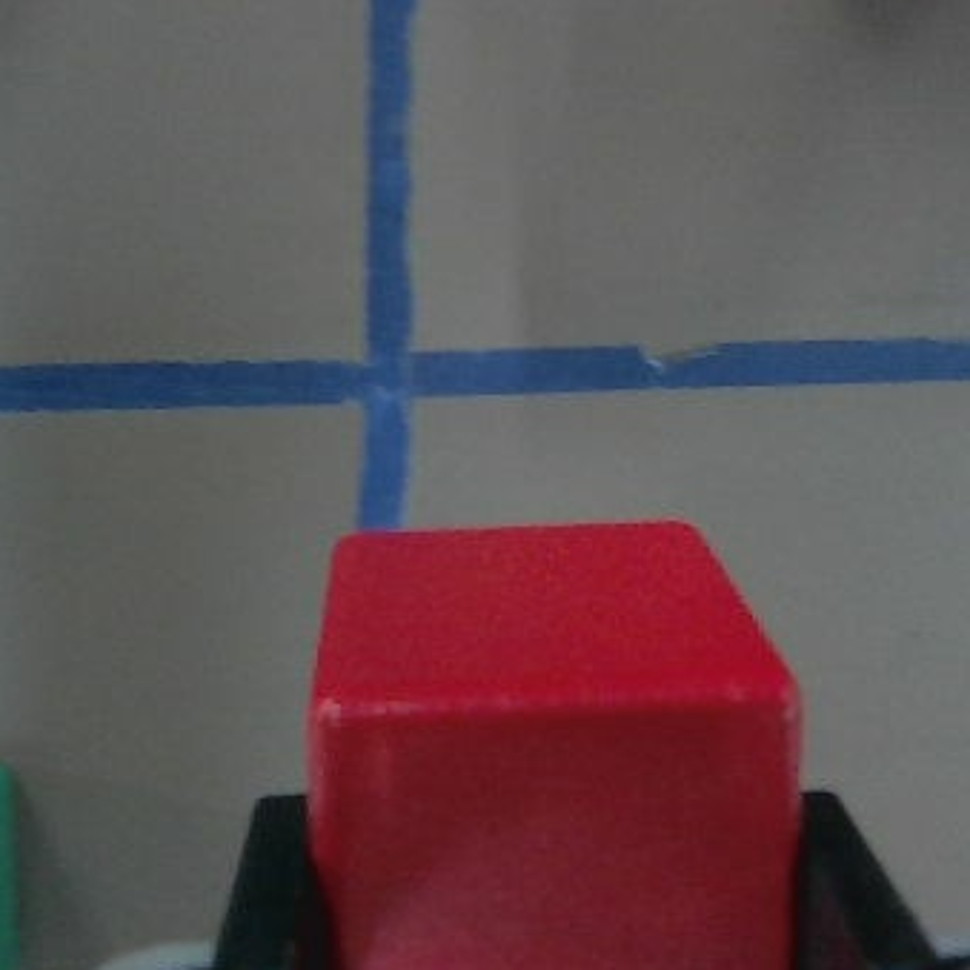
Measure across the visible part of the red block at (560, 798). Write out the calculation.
True span ≈ 4.9 cm
Edges: (310, 798), (796, 798)
Apparent span = 796 - 310 = 486 px
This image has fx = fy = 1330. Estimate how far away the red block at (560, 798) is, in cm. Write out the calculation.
Depth = focal length × true span / apparent span = 1330 × 4.9 / 486 = 13.4 cm
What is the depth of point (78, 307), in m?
0.269
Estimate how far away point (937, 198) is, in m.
0.286
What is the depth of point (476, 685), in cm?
13.5
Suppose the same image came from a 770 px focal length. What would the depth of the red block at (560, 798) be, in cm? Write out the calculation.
Depth = focal length × true span / apparent span = 770 × 4.9 / 486 = 7.8 cm
